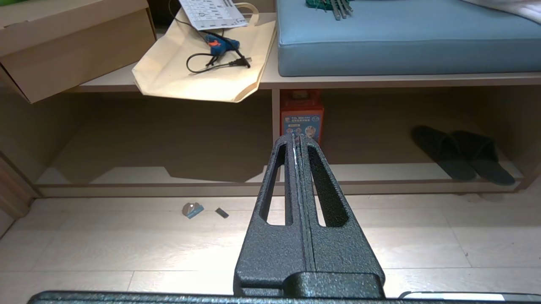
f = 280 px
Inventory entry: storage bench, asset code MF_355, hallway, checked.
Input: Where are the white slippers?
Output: The slippers are black, not white, and they sit on the right side of the lower shelf.
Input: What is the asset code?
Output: The asset code is MF_355.
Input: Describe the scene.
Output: A low bench with open shelves stands on a pale floor, with a blue cushion, a cream bag and a cardboard box on top. A red box and dark slippers are on the lower shelf, and a couple of small items lie on the floor. A black gripper reaches in from the bottom of the view.
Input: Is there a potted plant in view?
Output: No, there is no potted plant in view.
Input: Range to the red box at (301, 114)? In mm, please.
Output: 839
